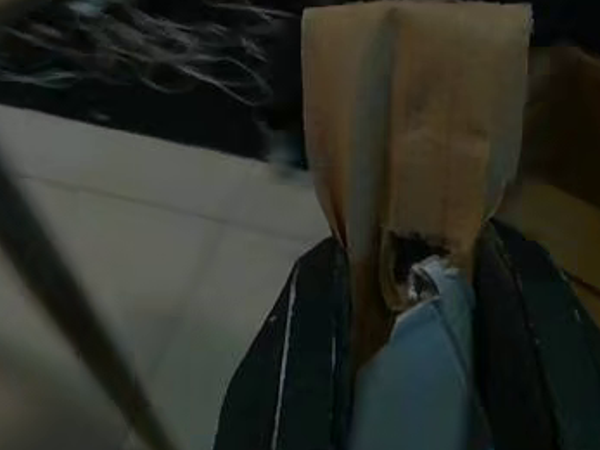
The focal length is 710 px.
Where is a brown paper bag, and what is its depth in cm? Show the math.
Location: (415, 83)
Edges: (315, 182), (509, 182)
Size in pixels = 509 − 315 = 194 px
True size ≈ 2.8 cm
Distance from the camera = focal length × true size / size in pixels = 710 × 2.8 / 194 = 10.2 cm
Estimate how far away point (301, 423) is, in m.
0.071
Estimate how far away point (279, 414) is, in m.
0.072
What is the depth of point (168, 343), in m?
1.004
